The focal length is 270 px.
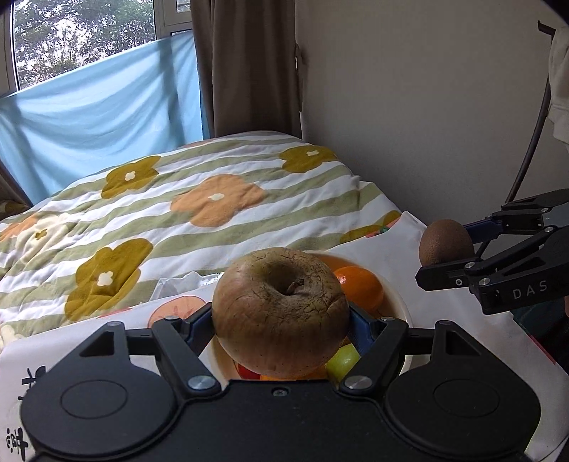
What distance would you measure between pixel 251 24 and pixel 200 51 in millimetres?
292

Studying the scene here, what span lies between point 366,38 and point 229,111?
2.621 feet

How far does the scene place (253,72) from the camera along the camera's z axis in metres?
1.164

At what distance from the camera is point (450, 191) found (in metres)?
0.721

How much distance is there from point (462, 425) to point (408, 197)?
0.998 metres

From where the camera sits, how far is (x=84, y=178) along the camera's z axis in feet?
3.184

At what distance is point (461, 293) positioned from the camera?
0.278 metres

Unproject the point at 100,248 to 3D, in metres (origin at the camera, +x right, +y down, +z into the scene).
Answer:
(-0.536, 0.007, 0.660)

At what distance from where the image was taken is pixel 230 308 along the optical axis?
0.114 meters

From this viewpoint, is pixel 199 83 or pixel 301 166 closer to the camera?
pixel 301 166

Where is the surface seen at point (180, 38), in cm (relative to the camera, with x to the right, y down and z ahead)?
(-53.4, -111.1, 101.2)

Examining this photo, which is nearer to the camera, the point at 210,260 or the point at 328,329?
the point at 328,329

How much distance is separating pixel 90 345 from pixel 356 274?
238 millimetres

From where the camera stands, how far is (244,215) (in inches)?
29.53

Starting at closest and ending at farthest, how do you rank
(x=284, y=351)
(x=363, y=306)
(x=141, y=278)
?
1. (x=284, y=351)
2. (x=363, y=306)
3. (x=141, y=278)

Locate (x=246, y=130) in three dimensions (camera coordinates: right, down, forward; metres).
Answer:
(-0.188, -0.641, 1.366)

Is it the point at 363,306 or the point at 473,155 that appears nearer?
the point at 363,306

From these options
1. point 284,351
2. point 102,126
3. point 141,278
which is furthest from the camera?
point 102,126

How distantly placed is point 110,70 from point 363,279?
153.1 cm

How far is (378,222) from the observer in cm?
67.1

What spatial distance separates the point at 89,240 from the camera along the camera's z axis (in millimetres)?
705

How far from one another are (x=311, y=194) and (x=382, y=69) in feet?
1.832

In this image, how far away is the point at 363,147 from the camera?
102.9 cm
